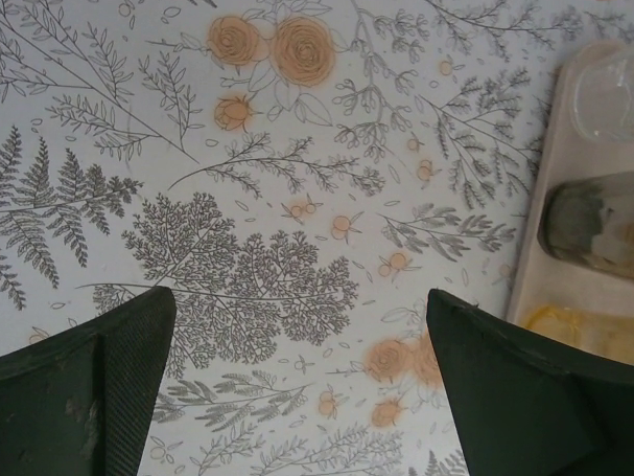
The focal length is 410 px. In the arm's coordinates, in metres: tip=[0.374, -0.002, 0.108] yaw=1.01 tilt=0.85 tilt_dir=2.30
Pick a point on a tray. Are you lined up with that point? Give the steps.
Tray: at (546, 279)
Going straight down, the gripper lands at: (251, 266)
Error right in the picture ≈ 0.221 m
Error up in the picture ≈ -0.018 m
Picture right, in the arm's axes = (cos(yaw), sin(yaw)) = (cos(1.01), sin(1.01)) = (0.532, 0.847)
Picture up, in the arm's axes = (-sin(yaw), cos(yaw)) = (-0.847, 0.532)
Move = error right × picture right + error up × picture up = 0.221 × (0.532, 0.847) + (-0.018) × (-0.847, 0.532) = (0.133, 0.178) m
Goal = tip + move = (0.374, -0.002) + (0.133, 0.178) = (0.507, 0.176) m
Length of the move = √(0.133² + 0.178²) = 0.222 m
Lined up (within 0.02 m)? 0.222 ≥ 0.02, so no
